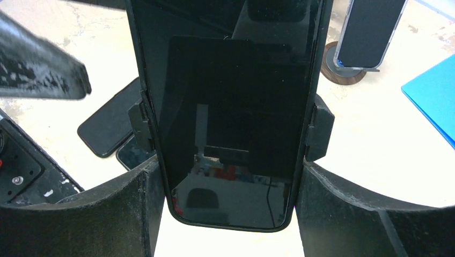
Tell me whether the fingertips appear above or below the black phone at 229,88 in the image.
Below

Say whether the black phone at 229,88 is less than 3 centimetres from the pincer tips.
Nope

